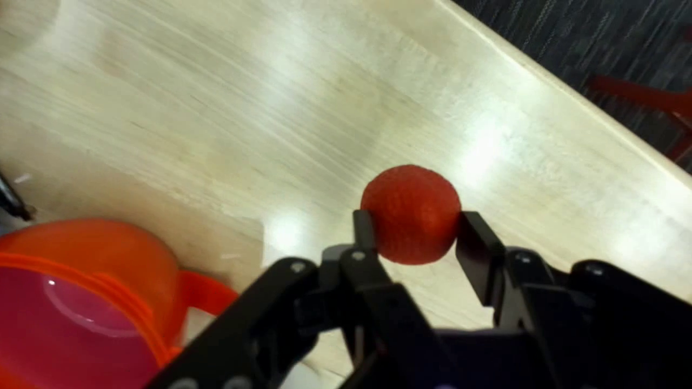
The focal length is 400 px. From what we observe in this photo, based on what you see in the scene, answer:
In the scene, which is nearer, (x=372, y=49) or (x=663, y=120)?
(x=372, y=49)

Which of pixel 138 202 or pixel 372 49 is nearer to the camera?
pixel 372 49

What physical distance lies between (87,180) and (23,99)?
5.5cm

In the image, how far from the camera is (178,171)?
24.6 cm

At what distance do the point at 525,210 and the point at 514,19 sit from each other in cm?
105.8

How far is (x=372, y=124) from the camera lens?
235 millimetres

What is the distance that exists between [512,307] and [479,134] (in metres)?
0.149

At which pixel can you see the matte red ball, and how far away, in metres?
(412,210), 0.156 metres

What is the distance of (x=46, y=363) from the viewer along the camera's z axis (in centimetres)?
26.4

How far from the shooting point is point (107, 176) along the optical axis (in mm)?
247

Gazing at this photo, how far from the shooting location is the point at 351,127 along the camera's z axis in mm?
235

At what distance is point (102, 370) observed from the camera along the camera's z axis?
27.4 cm

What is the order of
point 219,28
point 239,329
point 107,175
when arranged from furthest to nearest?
point 107,175 > point 219,28 > point 239,329

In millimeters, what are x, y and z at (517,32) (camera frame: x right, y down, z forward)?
(487, -464, 1132)

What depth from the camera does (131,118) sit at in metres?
0.232

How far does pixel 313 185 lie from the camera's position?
0.250 m

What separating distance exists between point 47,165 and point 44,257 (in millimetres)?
90

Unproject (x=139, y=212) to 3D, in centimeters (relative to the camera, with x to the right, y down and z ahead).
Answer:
(-13.4, 1.1, 25.7)
